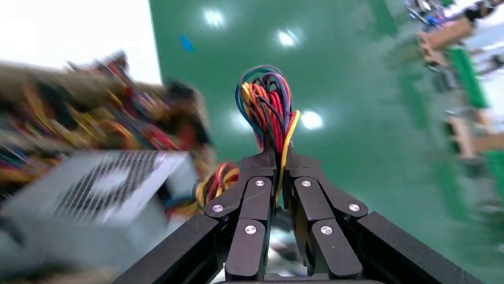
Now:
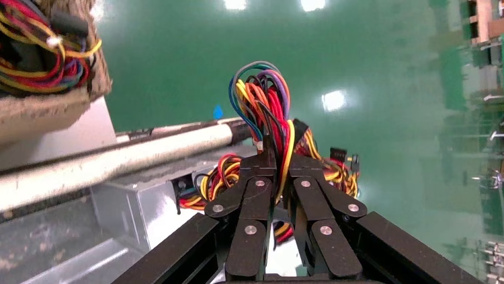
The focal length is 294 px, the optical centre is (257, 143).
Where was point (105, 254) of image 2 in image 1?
out of view
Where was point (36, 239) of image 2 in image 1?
out of view
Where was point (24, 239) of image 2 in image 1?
out of view
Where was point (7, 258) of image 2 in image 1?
out of view
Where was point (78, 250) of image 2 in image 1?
out of view
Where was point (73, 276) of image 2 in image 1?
out of view
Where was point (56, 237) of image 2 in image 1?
out of view
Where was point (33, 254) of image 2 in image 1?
out of view
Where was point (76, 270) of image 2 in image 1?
out of view
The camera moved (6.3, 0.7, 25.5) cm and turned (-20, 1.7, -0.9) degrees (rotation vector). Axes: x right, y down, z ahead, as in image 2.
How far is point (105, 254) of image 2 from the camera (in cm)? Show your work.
Same point in image 1: out of view, so can't triangulate
Depth ~ 31.3 cm
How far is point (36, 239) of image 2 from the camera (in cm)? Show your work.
Same point in image 1: out of view, so can't triangulate
Depth ~ 29.2 cm
